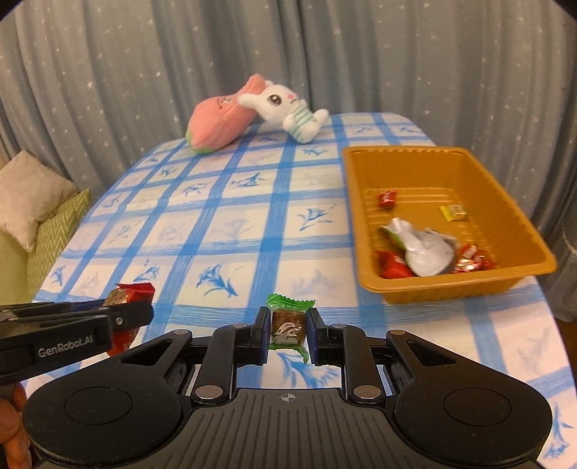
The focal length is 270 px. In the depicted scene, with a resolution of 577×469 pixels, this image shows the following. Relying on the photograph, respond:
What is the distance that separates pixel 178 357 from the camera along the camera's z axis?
0.073 metres

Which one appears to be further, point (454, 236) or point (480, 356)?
point (454, 236)

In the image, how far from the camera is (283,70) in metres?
0.651

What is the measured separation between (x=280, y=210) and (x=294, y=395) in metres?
0.358

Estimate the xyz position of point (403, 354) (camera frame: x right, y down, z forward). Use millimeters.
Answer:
(35, 31, 72)

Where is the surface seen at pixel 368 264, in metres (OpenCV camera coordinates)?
(0.067, 0.012, 0.218)

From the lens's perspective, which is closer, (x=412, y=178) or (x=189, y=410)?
(x=189, y=410)

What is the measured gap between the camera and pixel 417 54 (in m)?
0.590

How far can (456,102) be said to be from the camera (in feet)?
2.112

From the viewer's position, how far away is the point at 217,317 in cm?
27.9

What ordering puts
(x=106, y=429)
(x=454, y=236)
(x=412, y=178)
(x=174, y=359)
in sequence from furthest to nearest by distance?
1. (x=412, y=178)
2. (x=454, y=236)
3. (x=174, y=359)
4. (x=106, y=429)

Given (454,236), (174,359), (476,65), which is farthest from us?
(476,65)

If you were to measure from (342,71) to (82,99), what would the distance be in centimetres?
93.8

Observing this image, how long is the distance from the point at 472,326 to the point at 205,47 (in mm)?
929

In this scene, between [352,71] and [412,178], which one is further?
[352,71]

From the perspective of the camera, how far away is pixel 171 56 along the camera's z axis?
2.109 feet

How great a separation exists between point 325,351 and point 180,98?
932 mm

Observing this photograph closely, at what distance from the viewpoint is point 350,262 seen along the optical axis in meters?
0.309

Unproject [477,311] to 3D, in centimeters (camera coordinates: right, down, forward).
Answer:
(19.7, 6.4, 22.6)

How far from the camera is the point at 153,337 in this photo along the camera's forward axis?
26.9cm

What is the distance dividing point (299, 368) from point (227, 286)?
132 mm

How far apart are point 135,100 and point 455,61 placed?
1070 millimetres

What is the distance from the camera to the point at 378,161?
0.383 meters
